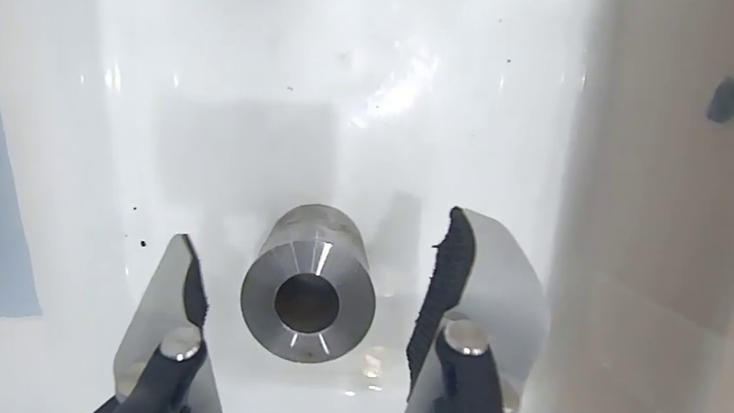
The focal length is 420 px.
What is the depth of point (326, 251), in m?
0.113
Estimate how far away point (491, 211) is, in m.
0.152
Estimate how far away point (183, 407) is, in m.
0.080
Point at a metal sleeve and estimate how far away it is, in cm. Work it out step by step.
Location: (305, 305)
Opposite edges: (240, 299), (367, 271)
Span in pixels = √((367 - 240)² + (299 - 271)²) = 130 px
Actual span ≈ 3.6 cm
Distance = focal length × actual span / span in pixels = 420 × 3.6 / 130 = 11.6 cm
